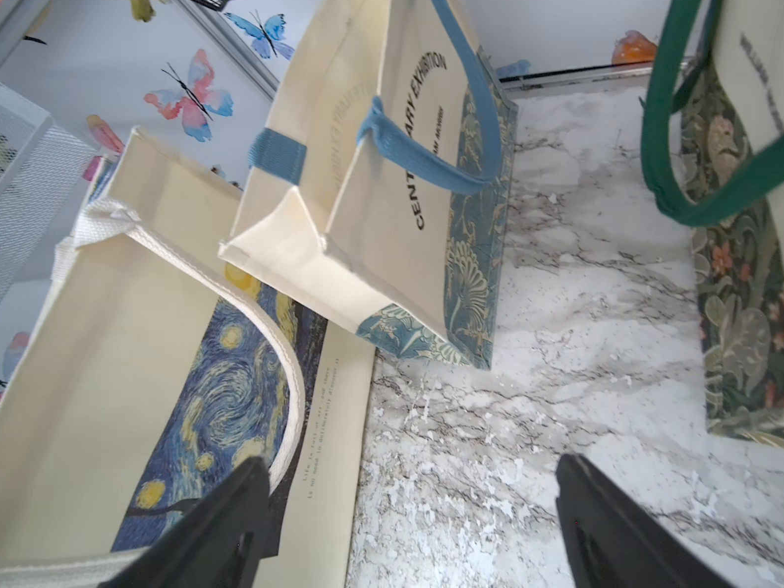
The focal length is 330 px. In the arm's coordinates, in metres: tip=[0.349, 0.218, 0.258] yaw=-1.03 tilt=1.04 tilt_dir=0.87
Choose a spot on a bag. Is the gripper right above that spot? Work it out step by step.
Bag: pixel (133, 354)
Where the gripper would land: (544, 481)
Offset right in the picture: about -0.204 m
Offset up in the picture: about 0.064 m
Picture right, in the arm's axes = (cos(yaw), sin(yaw)) = (cos(-1.03), sin(-1.03)) = (0.515, -0.857)
Picture up, in the arm's axes = (-sin(yaw), cos(yaw)) = (0.857, 0.515)
Move = offset right * picture right + offset up * picture up = -0.204 * (0.515, -0.857) + 0.064 * (0.857, 0.515) = (-0.050, 0.208) m
New position = tip + move = (0.349, 0.218) + (-0.050, 0.208) = (0.299, 0.426) m
Length of the move = sqrt((-0.050)^2 + 0.208^2) = 0.214 m
Lined up (within 0.02 m)? 0.214 >= 0.02, so no
